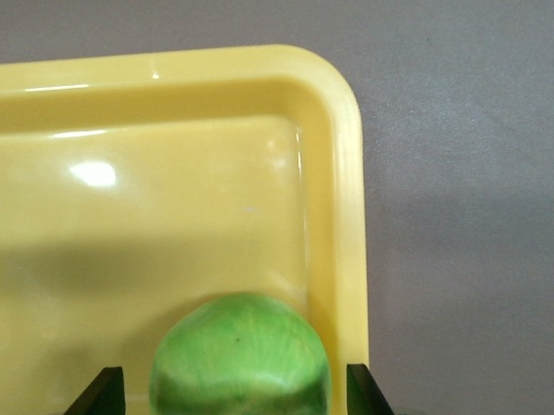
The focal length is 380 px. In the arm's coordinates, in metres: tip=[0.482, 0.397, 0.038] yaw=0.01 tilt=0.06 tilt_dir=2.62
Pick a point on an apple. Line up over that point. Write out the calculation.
Apple: at (240, 375)
Spot straight below the gripper: (235, 372)
Gap right in the picture ≈ 0.005 m
Gap up in the picture ≈ 0.012 m
Picture right, in the arm's axes = (cos(yaw), sin(yaw)) = (cos(0.01), sin(0.01)) = (1.000, 0.010)
Picture up, in the arm's axes = (-sin(yaw), cos(yaw)) = (-0.010, 1.000)
Move = gap right × picture right + gap up × picture up = 0.005 × (1.000, 0.010) + 0.012 × (-0.010, 1.000) = (0.005, 0.012) m
Goal = tip + move = (0.482, 0.397) + (0.005, 0.012) = (0.487, 0.409) m
Distance to move = √(0.005² + 0.012²) = 0.013 m
Lined up already (within 0.02 m)? 0.013 < 0.02, so yes
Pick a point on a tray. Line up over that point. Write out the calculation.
Tray: at (129, 189)
Spot straight below the gripper: (235, 372)
Gap right in the picture ≈ -0.058 m
Gap up in the picture ≈ 0.081 m
Picture right, in the arm's axes = (cos(yaw), sin(yaw)) = (cos(0.01), sin(0.01)) = (1.000, 0.010)
Picture up, in the arm's axes = (-sin(yaw), cos(yaw)) = (-0.010, 1.000)
Move = gap right × picture right + gap up × picture up = -0.058 × (1.000, 0.010) + 0.081 × (-0.010, 1.000) = (-0.059, 0.080) m
Goal = tip + move = (0.482, 0.397) + (-0.059, 0.080) = (0.423, 0.477) m
Distance to move = √((-0.059)² + 0.080²) = 0.099 m
Lined up already (within 0.02 m)? 0.099 ≥ 0.02, so no
